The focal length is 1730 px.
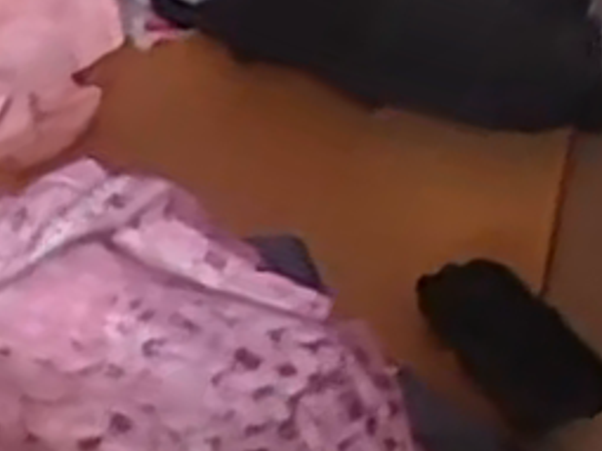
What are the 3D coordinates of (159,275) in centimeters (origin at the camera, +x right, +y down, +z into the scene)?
(-5.9, 2.1, 72.1)

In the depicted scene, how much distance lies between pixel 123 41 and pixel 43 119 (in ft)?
0.29

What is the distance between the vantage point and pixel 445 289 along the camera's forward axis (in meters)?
0.84

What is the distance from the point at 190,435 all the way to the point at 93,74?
13.79 inches

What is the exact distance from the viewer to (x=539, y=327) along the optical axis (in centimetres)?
84.1

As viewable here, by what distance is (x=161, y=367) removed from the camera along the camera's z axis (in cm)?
69.6

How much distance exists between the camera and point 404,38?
3.249ft

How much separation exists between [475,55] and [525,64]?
3.0cm

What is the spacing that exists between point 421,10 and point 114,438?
394 mm

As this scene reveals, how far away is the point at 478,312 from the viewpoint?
0.84 meters

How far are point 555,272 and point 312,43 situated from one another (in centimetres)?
20.0

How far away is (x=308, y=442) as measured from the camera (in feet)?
2.26

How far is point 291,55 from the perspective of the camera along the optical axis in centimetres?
100.3

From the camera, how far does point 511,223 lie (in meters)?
0.93

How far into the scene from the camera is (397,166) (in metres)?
0.99

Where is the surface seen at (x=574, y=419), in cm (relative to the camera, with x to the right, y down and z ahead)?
(12.7, 9.0, 80.6)

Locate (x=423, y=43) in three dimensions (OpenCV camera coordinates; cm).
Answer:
(7.0, -10.4, 98.9)
